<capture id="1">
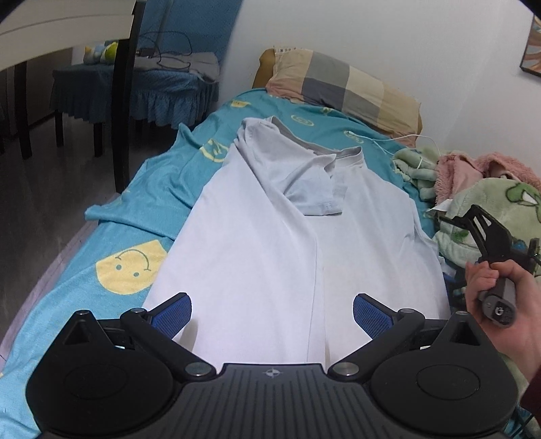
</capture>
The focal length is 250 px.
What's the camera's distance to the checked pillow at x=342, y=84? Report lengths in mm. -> 854
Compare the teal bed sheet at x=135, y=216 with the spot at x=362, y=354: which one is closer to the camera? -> spot at x=362, y=354
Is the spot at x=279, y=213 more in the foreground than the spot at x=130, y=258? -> no
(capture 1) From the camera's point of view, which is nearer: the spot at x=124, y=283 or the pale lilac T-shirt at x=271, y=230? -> spot at x=124, y=283
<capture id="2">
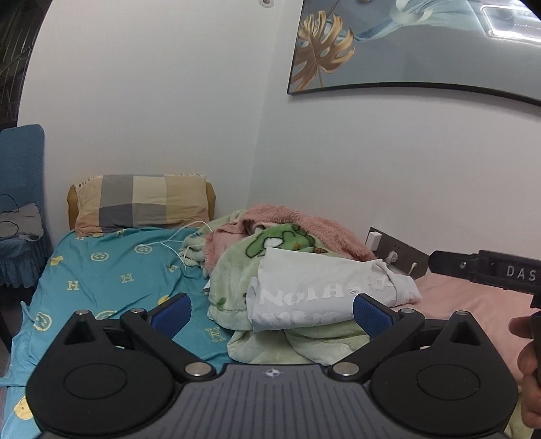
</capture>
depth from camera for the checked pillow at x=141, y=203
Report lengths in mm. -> 1084
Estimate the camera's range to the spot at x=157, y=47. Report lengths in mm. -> 1014
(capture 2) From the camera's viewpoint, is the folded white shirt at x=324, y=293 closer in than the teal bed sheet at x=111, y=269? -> yes
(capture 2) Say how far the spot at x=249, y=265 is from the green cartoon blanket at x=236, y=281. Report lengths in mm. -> 59
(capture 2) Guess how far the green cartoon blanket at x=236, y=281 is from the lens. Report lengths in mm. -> 632
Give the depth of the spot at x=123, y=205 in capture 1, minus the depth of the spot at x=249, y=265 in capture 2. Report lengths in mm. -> -335
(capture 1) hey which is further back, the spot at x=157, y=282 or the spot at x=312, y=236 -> spot at x=312, y=236
